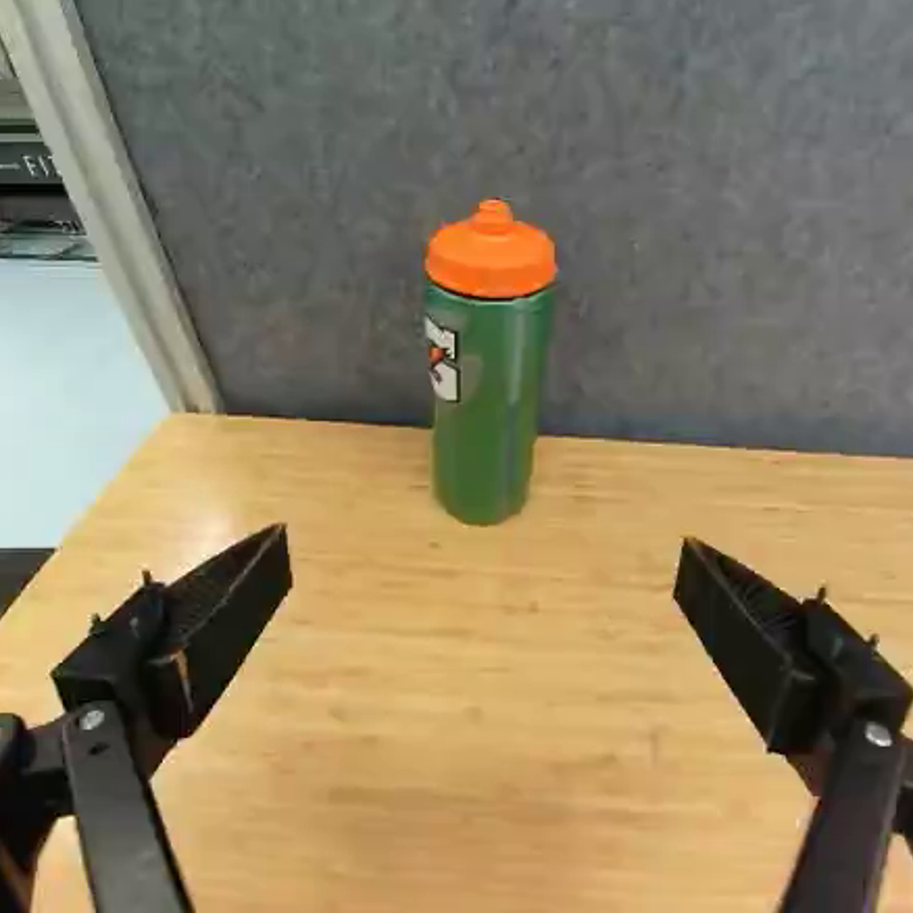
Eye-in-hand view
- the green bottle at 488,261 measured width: 6.6 centimeters
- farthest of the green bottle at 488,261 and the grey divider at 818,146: the grey divider
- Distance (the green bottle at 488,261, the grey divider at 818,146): 24.4 centimeters
